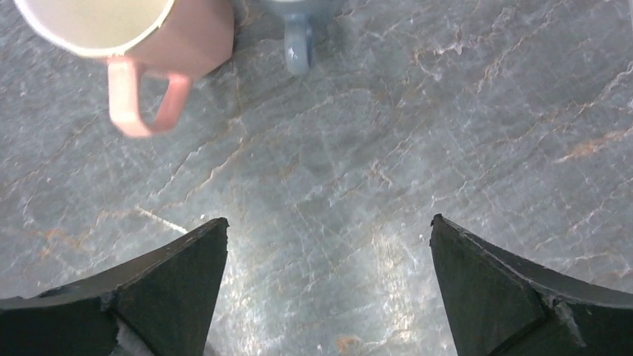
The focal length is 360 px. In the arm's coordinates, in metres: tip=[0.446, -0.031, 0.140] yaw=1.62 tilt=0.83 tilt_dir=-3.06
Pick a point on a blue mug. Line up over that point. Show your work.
Blue mug: pixel (306, 5)
Going straight down, the gripper lands at: (335, 198)
Gap right in the picture: about -0.015 m
Gap up in the picture: about 0.112 m
Picture right, in the arm's axes = (cos(yaw), sin(yaw)) = (cos(1.62), sin(1.62)) = (-0.049, 0.999)
Picture up, in the arm's axes = (-sin(yaw), cos(yaw)) = (-0.999, -0.049)
Move = gap right * picture right + gap up * picture up = -0.015 * (-0.049, 0.999) + 0.112 * (-0.999, -0.049) = (-0.111, -0.020) m
Goal = tip + move = (0.446, -0.031) + (-0.111, -0.020) = (0.335, -0.051) m
Length of the move = sqrt((-0.111)^2 + (-0.020)^2) = 0.113 m
Lined up before the move (within 0.02 m)? 0.113 >= 0.02, so no
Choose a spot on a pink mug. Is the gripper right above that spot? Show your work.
Pink mug: pixel (153, 30)
Going straight down, the gripper lands at: (335, 198)
Gap right in the picture: about -0.082 m
Gap up in the picture: about 0.087 m
Picture right, in the arm's axes = (cos(yaw), sin(yaw)) = (cos(1.62), sin(1.62)) = (-0.049, 0.999)
Picture up, in the arm's axes = (-sin(yaw), cos(yaw)) = (-0.999, -0.049)
Move = gap right * picture right + gap up * picture up = -0.082 * (-0.049, 0.999) + 0.087 * (-0.999, -0.049) = (-0.083, -0.086) m
Goal = tip + move = (0.446, -0.031) + (-0.083, -0.086) = (0.363, -0.117) m
Length of the move = sqrt((-0.083)^2 + (-0.086)^2) = 0.120 m
Lined up (within 0.02 m)? 0.120 >= 0.02, so no
